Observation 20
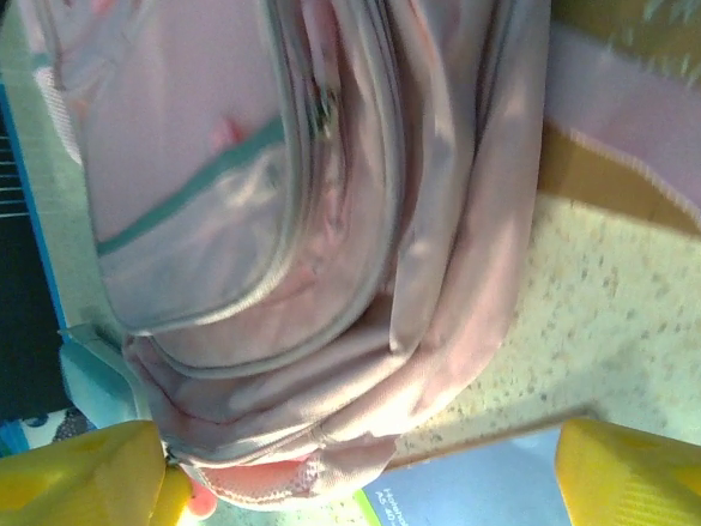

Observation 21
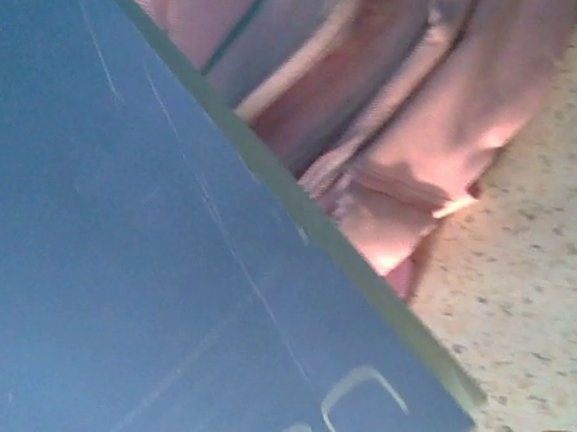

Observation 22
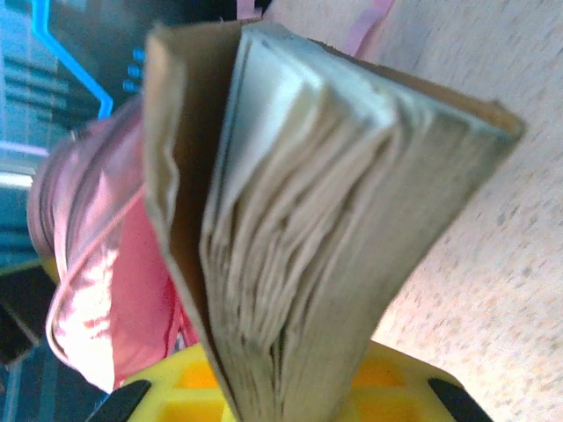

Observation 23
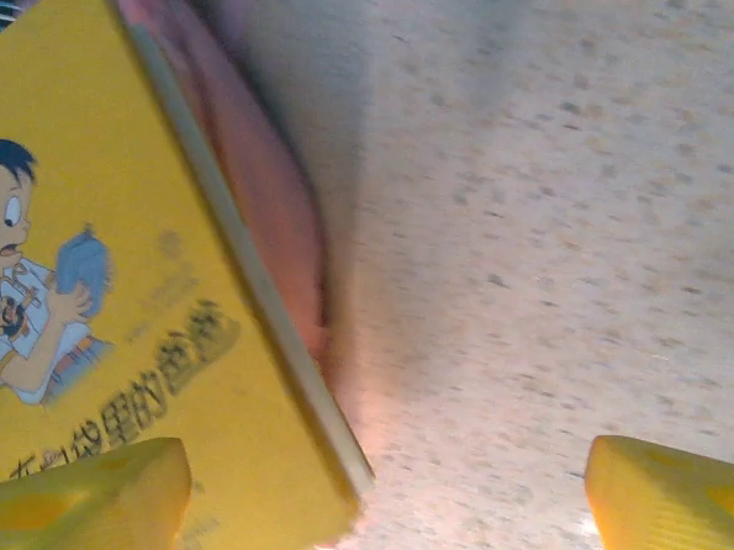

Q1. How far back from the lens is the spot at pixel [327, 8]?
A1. 8.4 in

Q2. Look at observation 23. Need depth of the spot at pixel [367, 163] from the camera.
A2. 8.2 in

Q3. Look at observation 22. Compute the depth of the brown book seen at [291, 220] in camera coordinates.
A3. 2.0 in

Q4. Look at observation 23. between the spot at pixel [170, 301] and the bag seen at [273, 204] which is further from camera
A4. The bag seen at [273, 204]

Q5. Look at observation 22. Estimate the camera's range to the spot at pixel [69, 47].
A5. 20.1 in

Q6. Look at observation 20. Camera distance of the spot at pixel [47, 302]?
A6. 25.9 in

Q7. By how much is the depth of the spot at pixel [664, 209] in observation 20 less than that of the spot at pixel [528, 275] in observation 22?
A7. 1.9 in

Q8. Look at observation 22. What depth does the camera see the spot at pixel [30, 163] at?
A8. 29.4 in

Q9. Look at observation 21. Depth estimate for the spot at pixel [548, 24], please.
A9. 7.8 in

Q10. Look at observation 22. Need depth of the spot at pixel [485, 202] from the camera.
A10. 8.2 in

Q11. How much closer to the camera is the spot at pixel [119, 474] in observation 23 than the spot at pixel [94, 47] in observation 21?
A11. 3.6 in

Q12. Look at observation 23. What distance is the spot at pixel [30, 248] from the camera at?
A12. 7.0 in

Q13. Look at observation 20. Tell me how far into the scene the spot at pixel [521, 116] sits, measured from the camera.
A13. 5.6 in

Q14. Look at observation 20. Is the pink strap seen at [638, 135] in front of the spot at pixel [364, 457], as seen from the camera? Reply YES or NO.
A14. YES

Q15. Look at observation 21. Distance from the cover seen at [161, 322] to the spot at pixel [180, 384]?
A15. 0.7 in

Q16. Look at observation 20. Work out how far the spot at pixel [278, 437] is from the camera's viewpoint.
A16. 7.4 in

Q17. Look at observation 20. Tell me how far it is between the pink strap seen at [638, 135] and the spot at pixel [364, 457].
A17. 6.0 in

